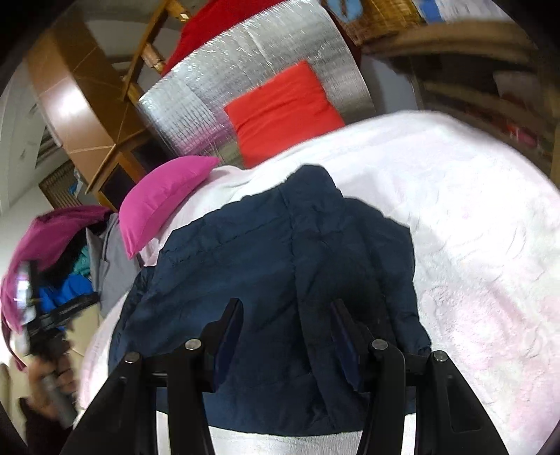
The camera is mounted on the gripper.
**Estimate depth: the point at <414, 230>. Tell me briefly.**
That's 0.220 m.

**Estimate depth: the point at <337, 227>. Tell me briefly.**
That's 0.205 m.

**Estimate depth: the point at <439, 379>. Tell me briefly.**
That's 0.049 m.

**Estimate depth: the point at <275, 92>. Tell me briefly.**
That's 0.681 m.

